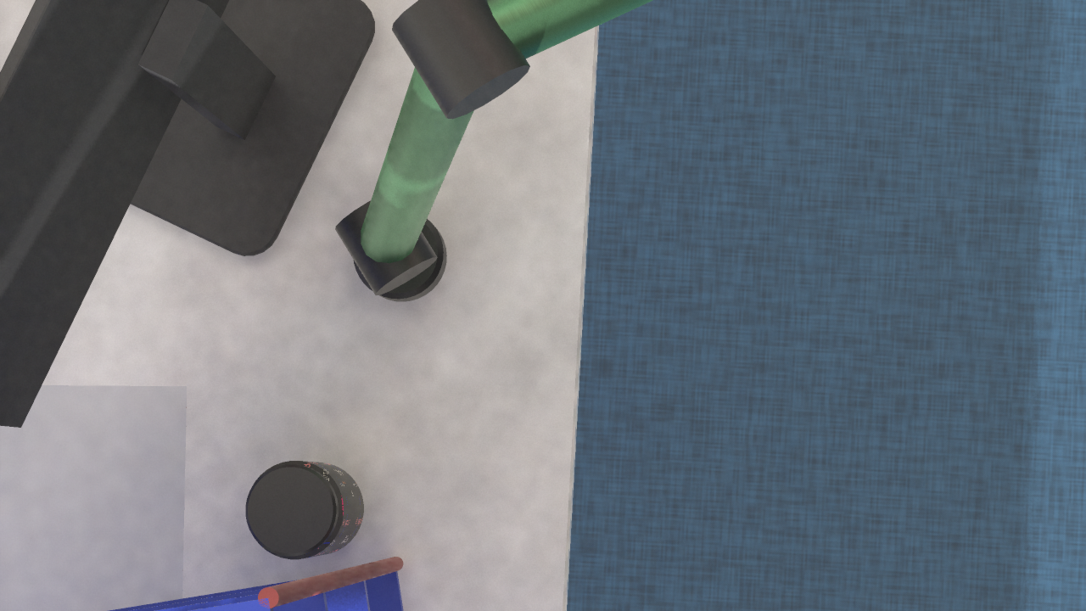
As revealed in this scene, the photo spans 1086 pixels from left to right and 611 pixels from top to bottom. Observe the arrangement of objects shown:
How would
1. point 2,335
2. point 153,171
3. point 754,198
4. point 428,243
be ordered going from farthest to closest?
point 754,198 → point 153,171 → point 428,243 → point 2,335

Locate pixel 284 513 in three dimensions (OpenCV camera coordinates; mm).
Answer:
(-183, 148, 1680)

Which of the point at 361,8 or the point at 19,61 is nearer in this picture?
the point at 19,61

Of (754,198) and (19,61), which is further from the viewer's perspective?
(754,198)

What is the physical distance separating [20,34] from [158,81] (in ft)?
0.931

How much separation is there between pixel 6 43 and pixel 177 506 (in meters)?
0.387

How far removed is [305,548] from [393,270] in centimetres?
20.7

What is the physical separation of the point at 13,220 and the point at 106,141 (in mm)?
130

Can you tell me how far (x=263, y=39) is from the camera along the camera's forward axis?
1.838 m

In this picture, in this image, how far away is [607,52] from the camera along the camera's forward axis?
100.83 inches

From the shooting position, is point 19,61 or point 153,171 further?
point 153,171

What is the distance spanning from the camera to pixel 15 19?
6.102ft

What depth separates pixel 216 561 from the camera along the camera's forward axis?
5.966 feet

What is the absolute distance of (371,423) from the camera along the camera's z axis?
182.0 centimetres

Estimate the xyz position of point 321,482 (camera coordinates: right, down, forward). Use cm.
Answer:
(-15.7, 12.5, 168.1)

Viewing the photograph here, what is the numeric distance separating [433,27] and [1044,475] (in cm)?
142.0

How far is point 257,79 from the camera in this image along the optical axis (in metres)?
1.784

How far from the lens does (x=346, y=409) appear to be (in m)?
1.822

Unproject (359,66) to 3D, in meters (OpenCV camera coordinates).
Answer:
(-0.142, -0.185, 1.837)

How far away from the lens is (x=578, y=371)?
181.6 centimetres

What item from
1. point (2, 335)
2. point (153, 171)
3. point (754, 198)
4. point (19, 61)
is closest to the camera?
point (19, 61)

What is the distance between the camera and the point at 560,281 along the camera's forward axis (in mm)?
1821

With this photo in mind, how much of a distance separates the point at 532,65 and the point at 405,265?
22.9 centimetres
